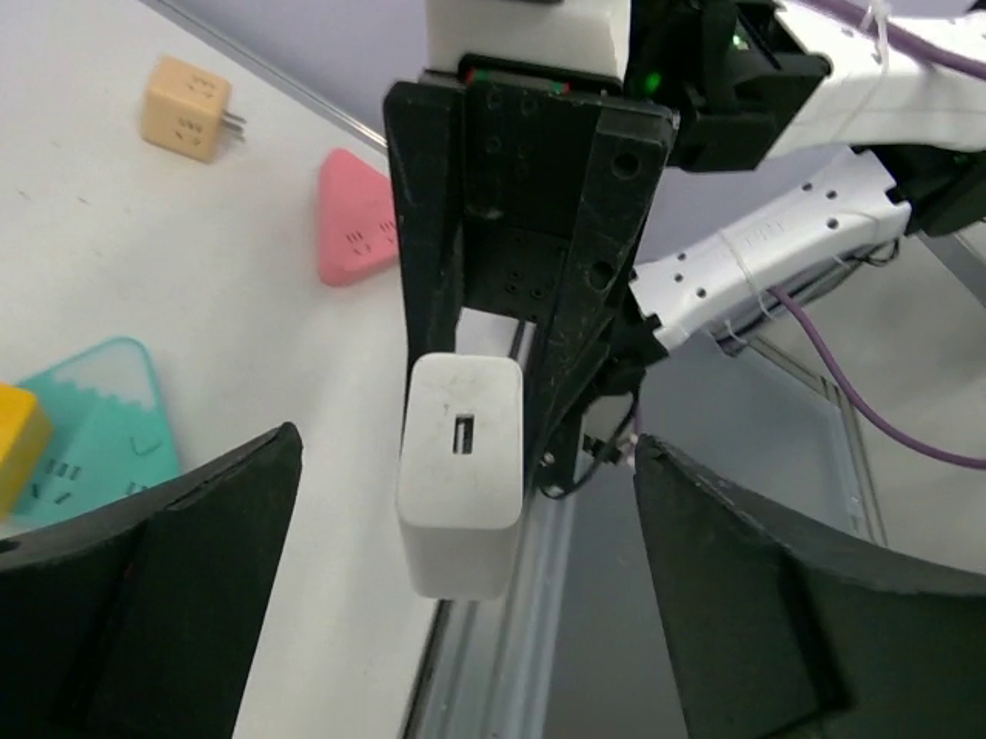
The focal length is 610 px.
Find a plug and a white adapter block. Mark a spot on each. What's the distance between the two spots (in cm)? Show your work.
Plug: at (187, 99), depth ~ 49.6 cm
White adapter block: at (459, 478), depth ~ 15.3 cm
Gap in the image plane ~ 35.3 cm
Depth gap = 49.6 - 15.3 = 34.3 cm
Total distance = sqrt(gap in the image plane**2 + depth gap**2) = sqrt(35.3**2 + 34.3**2) = 49.2 cm
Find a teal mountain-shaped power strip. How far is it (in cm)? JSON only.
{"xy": [111, 450], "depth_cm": 34.5}
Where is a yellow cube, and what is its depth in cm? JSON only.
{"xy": [25, 427], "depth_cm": 28.6}
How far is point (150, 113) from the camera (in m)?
0.498
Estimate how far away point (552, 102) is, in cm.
17.1
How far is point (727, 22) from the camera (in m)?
0.239
